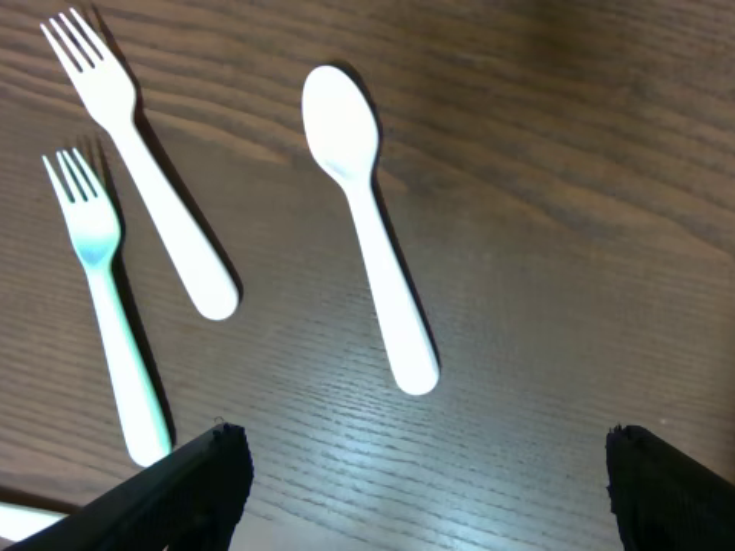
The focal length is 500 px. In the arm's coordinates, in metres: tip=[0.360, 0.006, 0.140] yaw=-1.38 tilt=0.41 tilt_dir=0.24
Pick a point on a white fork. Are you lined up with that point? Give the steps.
White fork: at (94, 69)
Spot straight below the gripper: (427, 333)
Gap right in the picture ~ -0.164 m
Gap up in the picture ~ 0.127 m
Picture right, in the arm's axes = (cos(yaw), sin(yaw)) = (cos(-1.38), sin(-1.38)) = (0.190, -0.982)
Picture up, in the arm's axes = (-sin(yaw), cos(yaw)) = (0.982, 0.190)
Move = gap right * picture right + gap up * picture up = -0.164 * (0.190, -0.982) + 0.127 * (0.982, 0.190) = (0.094, 0.185) m
Target = tip + move = (0.360, 0.006) + (0.094, 0.185) = (0.454, 0.191) m
Length of the move = sqrt(0.094**2 + 0.185**2) = 0.208 m
Lined up (within 0.02 m)? 0.208 >= 0.02, so no
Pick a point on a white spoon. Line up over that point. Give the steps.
White spoon: at (339, 121)
Spot straight below the gripper: (427, 333)
Gap right in the picture ~ -0.043 m
Gap up in the picture ~ 0.100 m
Picture right, in the arm's axes = (cos(yaw), sin(yaw)) = (cos(-1.38), sin(-1.38)) = (0.190, -0.982)
Picture up, in the arm's axes = (-sin(yaw), cos(yaw)) = (0.982, 0.190)
Move = gap right * picture right + gap up * picture up = -0.043 * (0.190, -0.982) + 0.100 * (0.982, 0.190) = (0.090, 0.061) m
Target = tip + move = (0.360, 0.006) + (0.090, 0.061) = (0.450, 0.067) m
Length of the move = sqrt(0.090**2 + 0.061**2) = 0.109 m
Already lined up (within 0.02 m)? 0.109 >= 0.02, so no
